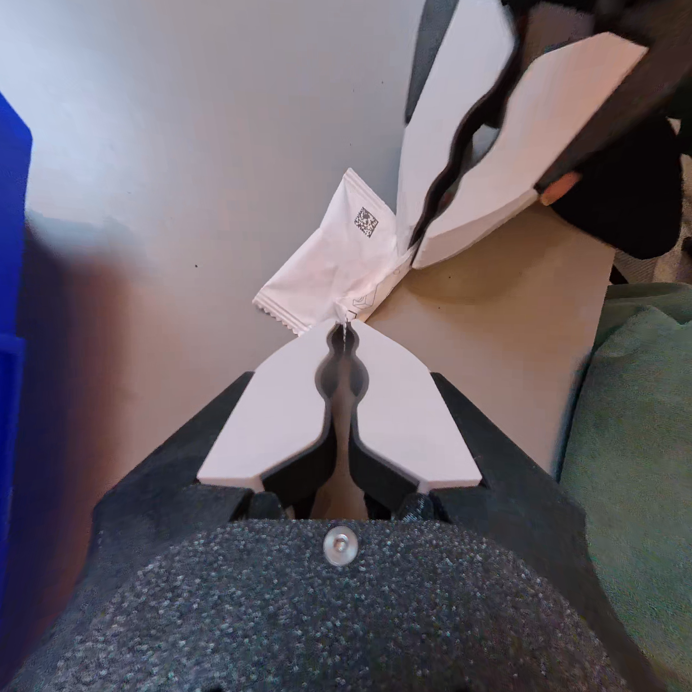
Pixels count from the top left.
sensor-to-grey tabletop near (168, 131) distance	0.12 m
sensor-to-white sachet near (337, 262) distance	0.14 m
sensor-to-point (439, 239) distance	0.13 m
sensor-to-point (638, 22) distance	0.08 m
